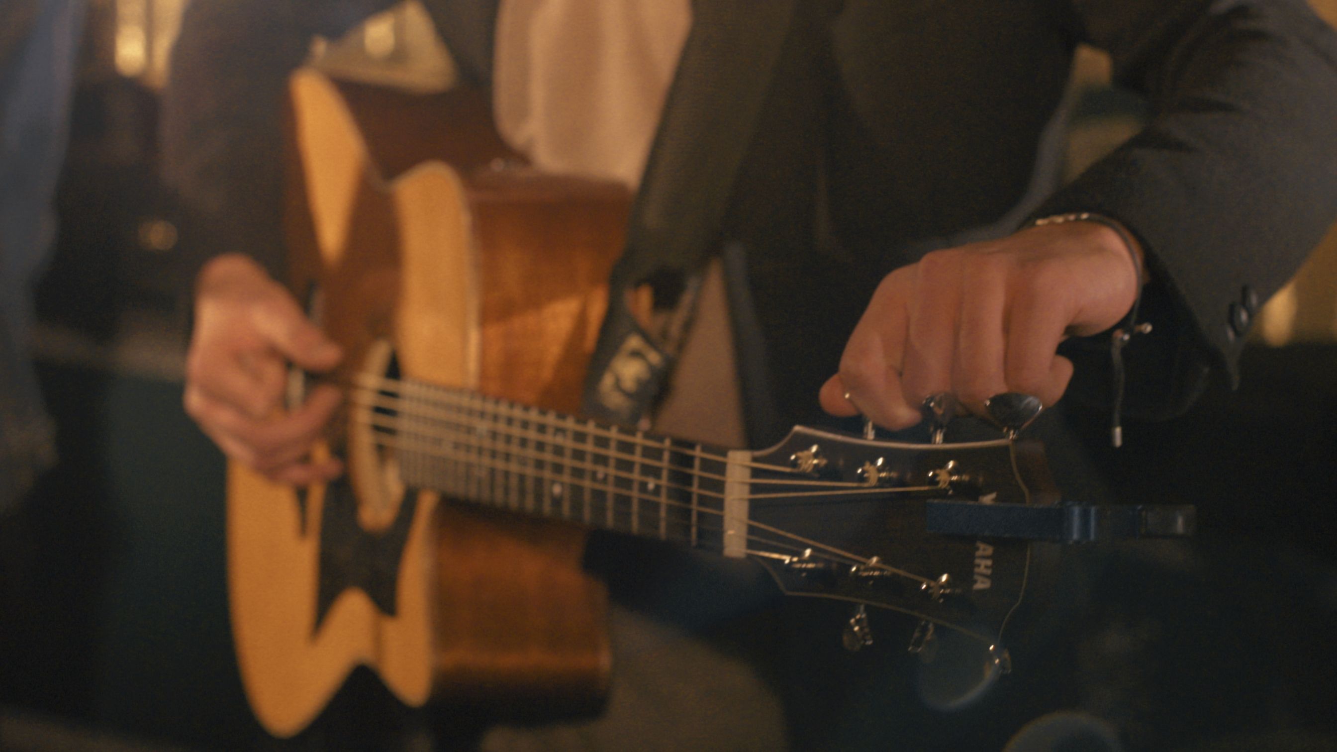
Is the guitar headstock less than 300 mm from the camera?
No
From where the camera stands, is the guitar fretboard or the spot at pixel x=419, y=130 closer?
The guitar fretboard
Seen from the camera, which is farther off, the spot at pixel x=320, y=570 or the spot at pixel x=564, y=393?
The spot at pixel x=320, y=570
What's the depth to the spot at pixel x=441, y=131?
896 mm
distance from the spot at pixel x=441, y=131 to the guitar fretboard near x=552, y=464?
393 mm
